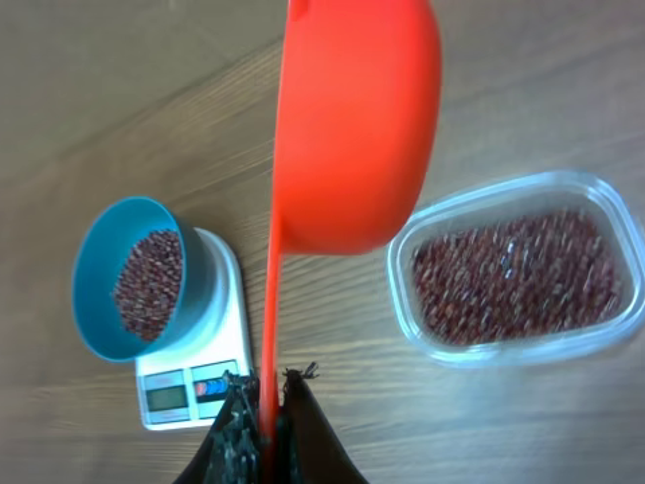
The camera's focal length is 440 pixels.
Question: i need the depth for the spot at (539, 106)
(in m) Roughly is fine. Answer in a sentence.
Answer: The camera is 0.39m from the spot at (539, 106).

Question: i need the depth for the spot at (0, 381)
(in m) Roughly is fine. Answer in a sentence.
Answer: The camera is 0.65m from the spot at (0, 381).

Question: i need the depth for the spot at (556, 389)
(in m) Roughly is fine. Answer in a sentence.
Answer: The camera is 0.34m from the spot at (556, 389).

